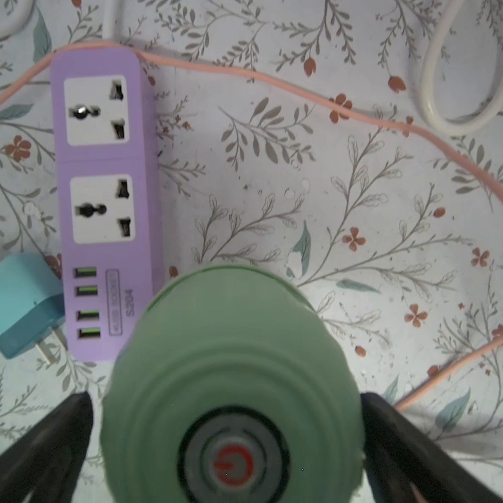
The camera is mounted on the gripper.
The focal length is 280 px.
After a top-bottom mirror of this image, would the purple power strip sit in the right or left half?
Left
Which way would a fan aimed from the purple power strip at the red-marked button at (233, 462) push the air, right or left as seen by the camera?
Right
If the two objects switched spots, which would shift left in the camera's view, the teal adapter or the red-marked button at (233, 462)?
The red-marked button
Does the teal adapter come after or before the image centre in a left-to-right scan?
Before
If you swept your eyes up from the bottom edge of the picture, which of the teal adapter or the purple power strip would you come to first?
The teal adapter
